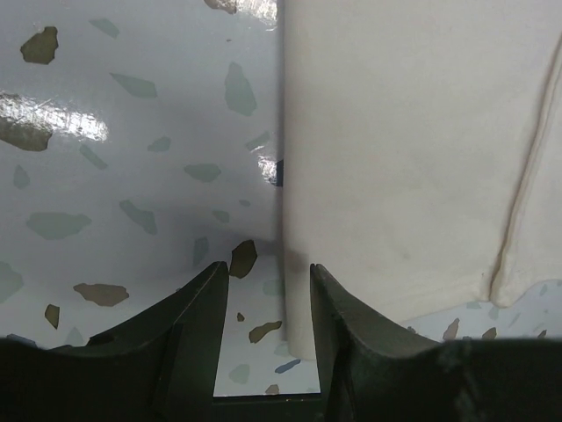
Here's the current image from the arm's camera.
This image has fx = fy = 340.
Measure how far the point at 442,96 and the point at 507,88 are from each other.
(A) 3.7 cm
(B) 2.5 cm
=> (A)
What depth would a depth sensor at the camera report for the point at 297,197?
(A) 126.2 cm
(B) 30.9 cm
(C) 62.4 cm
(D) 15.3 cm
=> (D)
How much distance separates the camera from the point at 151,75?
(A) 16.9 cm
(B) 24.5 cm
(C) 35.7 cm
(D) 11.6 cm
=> (D)
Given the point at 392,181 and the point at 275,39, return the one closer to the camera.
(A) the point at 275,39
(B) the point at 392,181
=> (A)
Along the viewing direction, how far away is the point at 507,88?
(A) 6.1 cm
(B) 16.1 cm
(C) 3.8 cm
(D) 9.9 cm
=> (B)
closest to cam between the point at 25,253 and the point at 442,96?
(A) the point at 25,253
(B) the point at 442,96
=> (A)
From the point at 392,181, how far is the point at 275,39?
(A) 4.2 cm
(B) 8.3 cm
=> (B)
